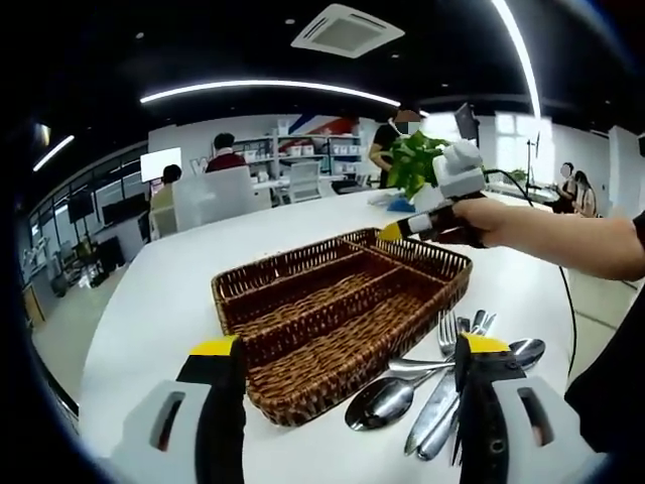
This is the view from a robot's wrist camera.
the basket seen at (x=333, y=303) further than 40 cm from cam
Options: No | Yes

No

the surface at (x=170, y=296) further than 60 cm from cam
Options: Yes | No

No

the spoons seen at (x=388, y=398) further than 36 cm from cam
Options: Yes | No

No

